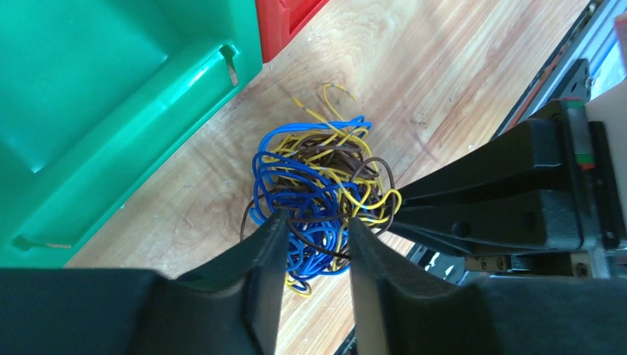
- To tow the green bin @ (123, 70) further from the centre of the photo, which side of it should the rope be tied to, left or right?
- left
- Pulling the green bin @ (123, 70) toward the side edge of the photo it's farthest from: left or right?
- right
